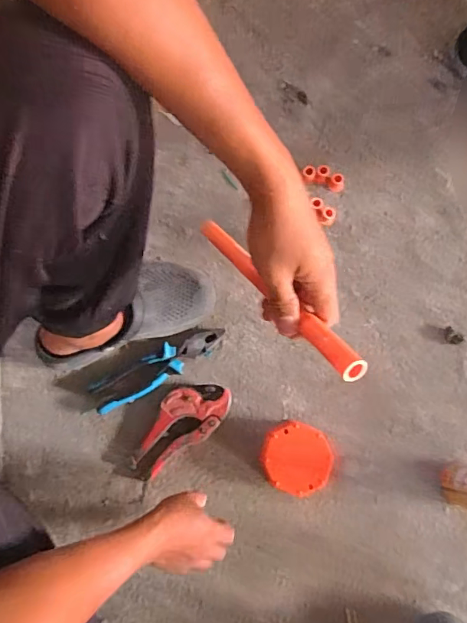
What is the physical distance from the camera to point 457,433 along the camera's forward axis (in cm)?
73.3

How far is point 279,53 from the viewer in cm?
91.1

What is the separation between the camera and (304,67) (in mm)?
904

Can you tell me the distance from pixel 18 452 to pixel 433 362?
0.679m

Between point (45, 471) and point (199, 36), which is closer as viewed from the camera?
point (199, 36)

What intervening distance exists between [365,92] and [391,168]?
0.172 m

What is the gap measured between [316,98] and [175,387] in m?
0.607

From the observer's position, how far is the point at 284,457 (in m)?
0.688

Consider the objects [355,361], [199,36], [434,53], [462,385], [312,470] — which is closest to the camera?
[199,36]

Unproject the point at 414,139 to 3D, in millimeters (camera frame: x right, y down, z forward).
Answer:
(336, -320, 861)

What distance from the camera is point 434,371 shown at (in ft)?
2.490

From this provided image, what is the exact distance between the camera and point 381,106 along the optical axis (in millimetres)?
888

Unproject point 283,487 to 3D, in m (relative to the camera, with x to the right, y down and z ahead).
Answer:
(0.073, 0.258, 0.681)

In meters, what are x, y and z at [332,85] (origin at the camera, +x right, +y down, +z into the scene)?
(0.190, -0.435, 0.896)

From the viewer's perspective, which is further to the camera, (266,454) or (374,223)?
(374,223)

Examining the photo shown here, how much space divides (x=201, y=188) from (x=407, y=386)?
0.494 meters

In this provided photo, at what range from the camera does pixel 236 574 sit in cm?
69.5

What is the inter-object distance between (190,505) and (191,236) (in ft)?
1.426

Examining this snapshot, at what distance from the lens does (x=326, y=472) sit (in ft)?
2.216

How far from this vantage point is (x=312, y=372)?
0.757 m

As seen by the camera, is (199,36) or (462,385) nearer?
(199,36)

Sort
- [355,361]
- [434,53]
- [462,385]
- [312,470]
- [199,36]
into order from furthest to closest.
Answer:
[434,53]
[462,385]
[312,470]
[355,361]
[199,36]

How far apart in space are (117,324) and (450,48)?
2.677ft
